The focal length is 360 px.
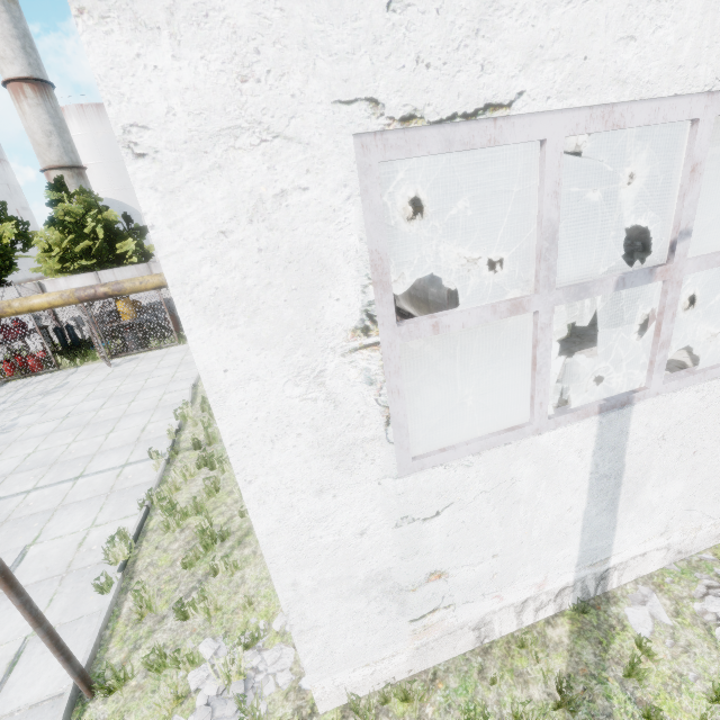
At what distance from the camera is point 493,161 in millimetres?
20609

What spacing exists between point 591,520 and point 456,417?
440 centimetres

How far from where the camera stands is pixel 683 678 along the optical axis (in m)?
3.64

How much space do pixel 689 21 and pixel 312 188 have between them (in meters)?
2.70

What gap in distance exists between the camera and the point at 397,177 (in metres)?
19.5

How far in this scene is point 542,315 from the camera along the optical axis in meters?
2.86

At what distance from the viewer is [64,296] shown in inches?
111

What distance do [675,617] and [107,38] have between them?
22.9 ft

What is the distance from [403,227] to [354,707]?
1116 cm

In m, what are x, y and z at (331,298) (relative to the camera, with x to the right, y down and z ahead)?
(-0.19, -0.40, 2.33)

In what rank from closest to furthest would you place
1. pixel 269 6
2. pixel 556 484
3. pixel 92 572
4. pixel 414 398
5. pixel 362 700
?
pixel 269 6, pixel 556 484, pixel 362 700, pixel 92 572, pixel 414 398

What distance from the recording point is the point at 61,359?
18.3 m

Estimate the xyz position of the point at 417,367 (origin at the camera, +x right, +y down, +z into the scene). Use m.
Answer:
(1.78, 0.23, 11.08)

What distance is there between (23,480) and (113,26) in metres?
10.9

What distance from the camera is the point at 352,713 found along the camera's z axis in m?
3.77

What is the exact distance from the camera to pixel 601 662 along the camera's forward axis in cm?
386

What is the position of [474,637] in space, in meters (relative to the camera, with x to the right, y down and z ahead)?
(1.29, 3.14, 4.07)

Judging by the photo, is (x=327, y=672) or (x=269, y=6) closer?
(x=269, y=6)

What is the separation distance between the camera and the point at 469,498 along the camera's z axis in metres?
3.29

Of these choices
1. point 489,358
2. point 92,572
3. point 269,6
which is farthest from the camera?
point 489,358

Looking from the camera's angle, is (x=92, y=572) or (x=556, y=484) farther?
(x=92, y=572)

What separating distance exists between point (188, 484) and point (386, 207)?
681 inches

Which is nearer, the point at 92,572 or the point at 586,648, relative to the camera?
the point at 586,648
